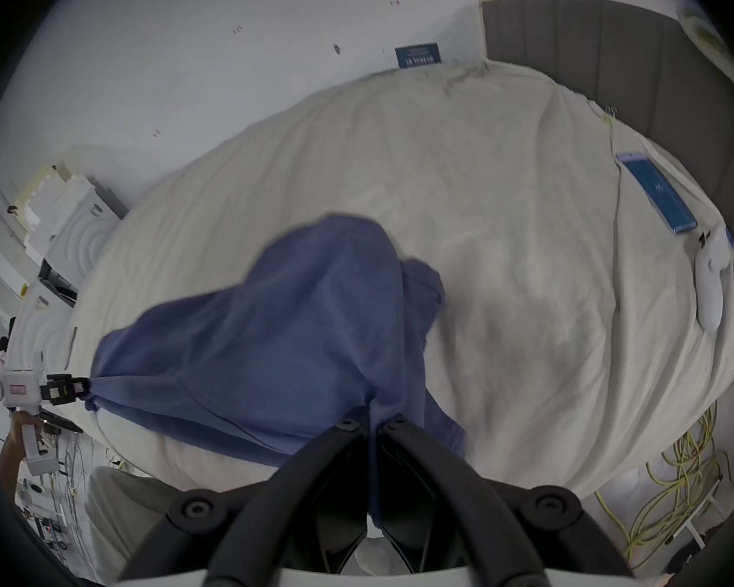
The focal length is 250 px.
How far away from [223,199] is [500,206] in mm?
465

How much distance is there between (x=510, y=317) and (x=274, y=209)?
31.6 cm

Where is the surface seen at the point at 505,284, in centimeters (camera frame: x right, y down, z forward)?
(10.8, -0.7, 17.4)

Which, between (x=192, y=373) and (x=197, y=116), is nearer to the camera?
(x=192, y=373)

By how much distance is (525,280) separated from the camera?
169 millimetres

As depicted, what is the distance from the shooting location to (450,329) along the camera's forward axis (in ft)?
0.560

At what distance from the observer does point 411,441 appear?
0.071m

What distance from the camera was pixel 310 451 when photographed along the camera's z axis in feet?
0.220

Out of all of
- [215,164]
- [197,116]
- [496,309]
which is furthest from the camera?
[197,116]

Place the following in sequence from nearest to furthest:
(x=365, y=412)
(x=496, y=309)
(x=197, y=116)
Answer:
(x=365, y=412)
(x=496, y=309)
(x=197, y=116)

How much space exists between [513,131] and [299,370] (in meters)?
0.413

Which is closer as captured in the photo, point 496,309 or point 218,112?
point 496,309

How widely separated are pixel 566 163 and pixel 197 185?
0.805m

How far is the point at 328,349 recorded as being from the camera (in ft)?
0.584

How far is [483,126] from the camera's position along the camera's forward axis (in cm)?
29.7

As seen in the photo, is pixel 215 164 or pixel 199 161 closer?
pixel 215 164

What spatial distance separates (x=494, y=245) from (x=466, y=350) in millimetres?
97

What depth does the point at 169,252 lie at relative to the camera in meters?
0.383

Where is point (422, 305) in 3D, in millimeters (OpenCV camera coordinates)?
(41, 9, 181)

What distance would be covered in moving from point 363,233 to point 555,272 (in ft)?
0.574

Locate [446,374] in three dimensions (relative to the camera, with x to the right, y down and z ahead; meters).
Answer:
(0.053, 0.055, 0.156)

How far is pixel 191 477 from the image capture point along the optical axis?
174 millimetres

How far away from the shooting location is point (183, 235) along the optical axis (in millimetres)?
392
